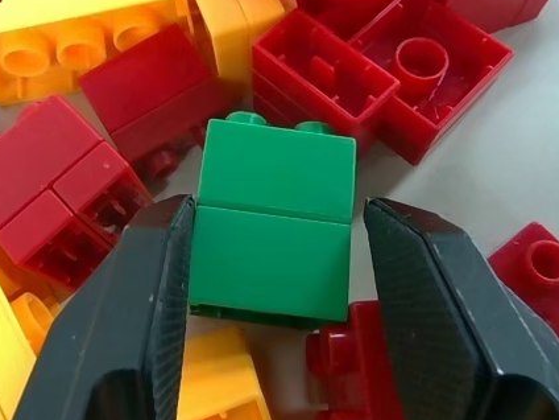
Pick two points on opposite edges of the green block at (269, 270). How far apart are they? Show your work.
Real size ≈ 2.1 cm
Opposite edges: (264, 315), (277, 215)
Size in the image = √((277 − 264)² + (315 − 215)²) = 101 px
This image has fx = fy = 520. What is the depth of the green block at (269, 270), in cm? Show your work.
Distance from the camera = focal length × real size ÷ size in the image = 520 × 2.1 ÷ 101 = 10.8 cm
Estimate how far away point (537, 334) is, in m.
0.07
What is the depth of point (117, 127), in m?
0.12
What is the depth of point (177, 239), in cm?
9.5
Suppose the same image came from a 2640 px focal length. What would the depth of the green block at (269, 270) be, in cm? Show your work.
Distance from the camera = focal length × real size ÷ size in the image = 2640 × 2.1 ÷ 101 = 54.9 cm
